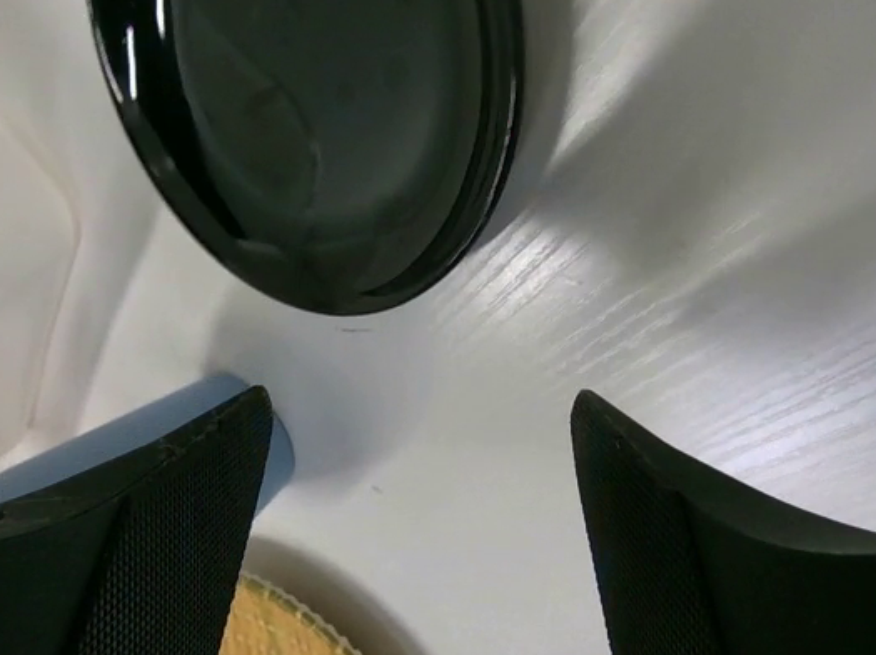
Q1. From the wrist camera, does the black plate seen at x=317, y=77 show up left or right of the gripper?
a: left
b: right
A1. a

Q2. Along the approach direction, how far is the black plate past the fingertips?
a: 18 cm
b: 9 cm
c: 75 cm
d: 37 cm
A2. b

